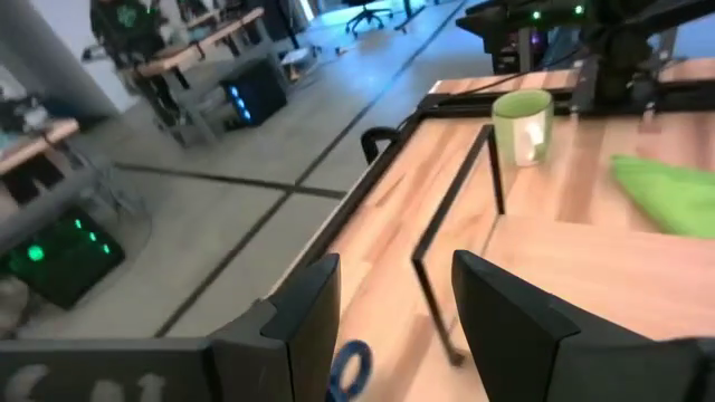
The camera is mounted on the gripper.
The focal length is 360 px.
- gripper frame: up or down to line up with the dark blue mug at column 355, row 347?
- down
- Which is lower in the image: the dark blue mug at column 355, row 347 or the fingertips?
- the dark blue mug at column 355, row 347
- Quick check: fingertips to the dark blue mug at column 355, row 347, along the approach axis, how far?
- 20.3 cm
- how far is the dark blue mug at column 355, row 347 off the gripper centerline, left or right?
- 1.6 cm left
